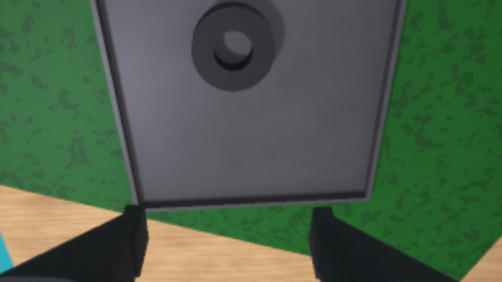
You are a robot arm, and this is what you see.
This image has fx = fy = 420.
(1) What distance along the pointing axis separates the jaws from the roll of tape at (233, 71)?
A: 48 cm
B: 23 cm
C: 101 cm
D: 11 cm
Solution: B
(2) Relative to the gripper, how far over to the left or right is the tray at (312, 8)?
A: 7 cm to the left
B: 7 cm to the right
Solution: B
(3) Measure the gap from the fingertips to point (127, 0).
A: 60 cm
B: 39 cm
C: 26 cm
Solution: C
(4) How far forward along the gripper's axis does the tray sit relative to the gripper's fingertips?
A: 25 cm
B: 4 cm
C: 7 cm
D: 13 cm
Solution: A
